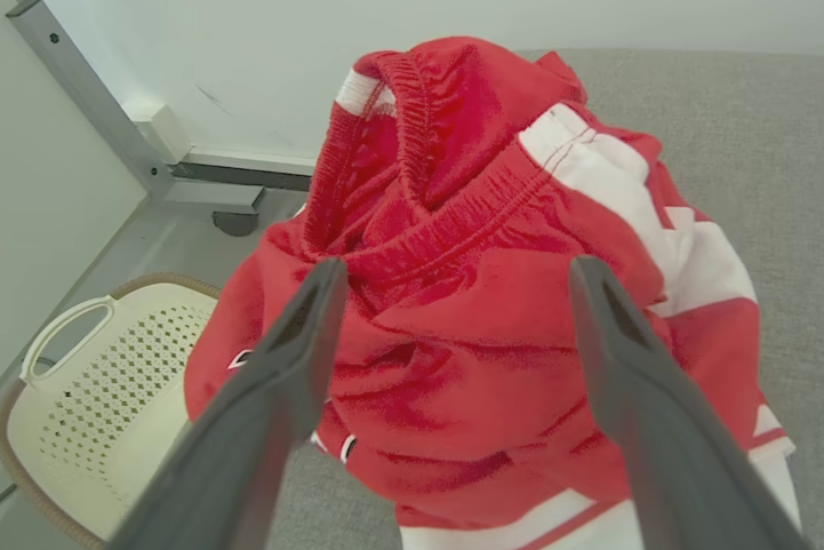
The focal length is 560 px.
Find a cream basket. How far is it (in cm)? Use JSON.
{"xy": [97, 384], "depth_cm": 63.1}
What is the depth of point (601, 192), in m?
0.167
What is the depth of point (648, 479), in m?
0.074
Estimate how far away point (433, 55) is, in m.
0.228
